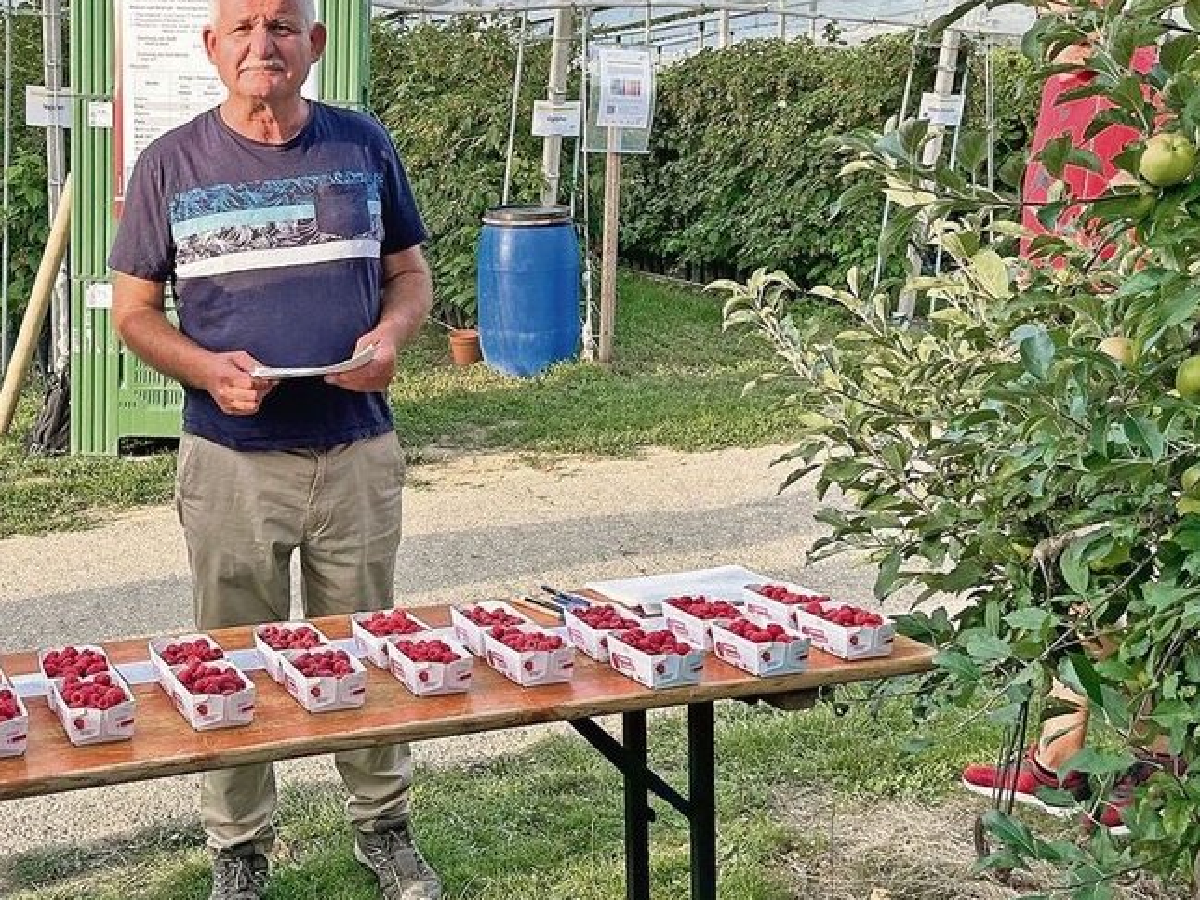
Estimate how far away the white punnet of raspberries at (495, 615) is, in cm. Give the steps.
Edge pixels: (454, 619), (525, 615)
Physical size ≈ 12.3 cm
Size in pixels = √((525 - 454)² + (619 - 615)²) = 71 px
Focal length ≈ 1610 px
Depth = focal length × physical size / size in pixels = 1610 × 12.3 / 71 = 278.9 cm
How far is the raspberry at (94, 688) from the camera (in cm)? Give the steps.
Edge pixels: (59, 695), (126, 688)
Physical size ≈ 10.1 cm
Size in pixels = √((126 - 59)² + (695 - 688)²) = 67 px
Depth = focal length × physical size / size in pixels = 1610 × 10.1 / 67 = 242.7 cm
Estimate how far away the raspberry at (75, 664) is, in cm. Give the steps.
Edge pixels: (39, 665), (108, 656)
Physical size ≈ 11.3 cm
Size in pixels = √((108 - 39)² + (665 - 656)²) = 70 px
Depth = focal length × physical size / size in pixels = 1610 × 11.3 / 70 = 259.9 cm
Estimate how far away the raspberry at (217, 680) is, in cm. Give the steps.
Edge pixels: (177, 678), (247, 678)
Physical size ≈ 10.8 cm
Size in pixels = 247 - 177 = 70 px
Depth = focal length × physical size / size in pixels = 1610 × 10.8 / 70 = 248.4 cm
